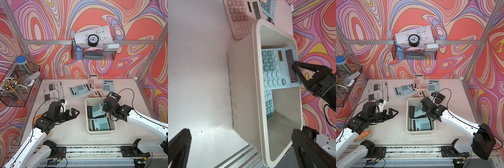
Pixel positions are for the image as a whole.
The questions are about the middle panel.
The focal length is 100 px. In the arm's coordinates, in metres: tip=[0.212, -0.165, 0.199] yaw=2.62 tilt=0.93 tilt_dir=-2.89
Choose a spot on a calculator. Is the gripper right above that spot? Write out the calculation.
Calculator: pixel (273, 70)
Spot straight below the gripper: (191, 110)
Error right in the picture: about 0.193 m
Error up in the picture: about 0.103 m
Picture right, in the arm's axes = (cos(yaw), sin(yaw)) = (cos(2.62), sin(2.62)) = (-0.867, 0.498)
Picture up, in the arm's axes = (-sin(yaw), cos(yaw)) = (-0.498, -0.867)
Move = error right * picture right + error up * picture up = 0.193 * (-0.867, 0.498) + 0.103 * (-0.498, -0.867) = (-0.219, 0.007) m
Target = tip + move = (0.212, -0.165) + (-0.219, 0.007) = (-0.007, -0.158) m
Length of the move = sqrt((-0.219)^2 + 0.007^2) = 0.219 m
Lined up (within 0.02 m)? 0.219 >= 0.02, so no
